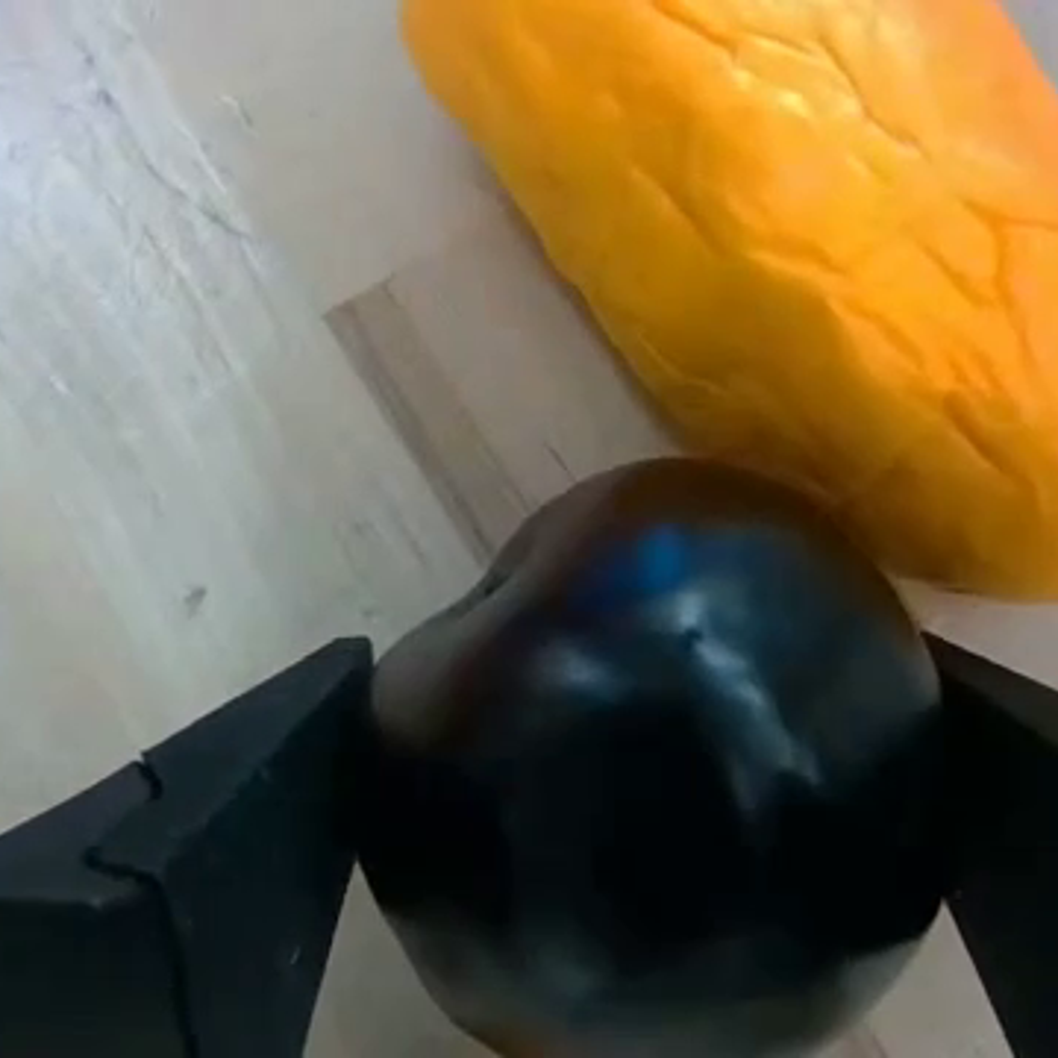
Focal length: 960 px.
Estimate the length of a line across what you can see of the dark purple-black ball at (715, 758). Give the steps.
True size ≈ 5.2 cm
Opposite edges: (368, 758), (944, 758)
Apparent size = 944 - 368 = 576 px
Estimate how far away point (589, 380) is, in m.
0.135
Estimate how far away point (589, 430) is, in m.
0.133
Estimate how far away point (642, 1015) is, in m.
0.079
